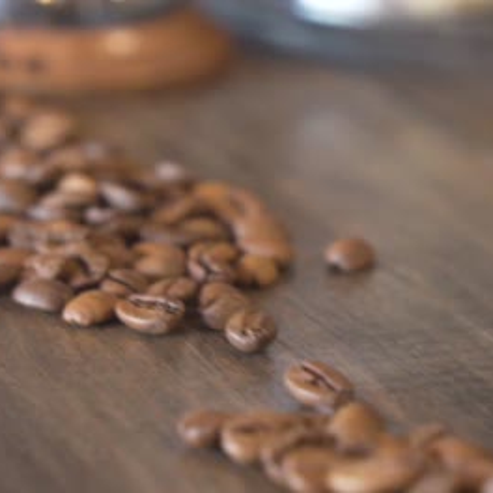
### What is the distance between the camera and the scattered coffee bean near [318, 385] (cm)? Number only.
32.6

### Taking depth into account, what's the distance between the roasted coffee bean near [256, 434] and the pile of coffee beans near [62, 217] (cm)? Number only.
8.2

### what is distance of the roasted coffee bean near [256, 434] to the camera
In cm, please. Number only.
31.2

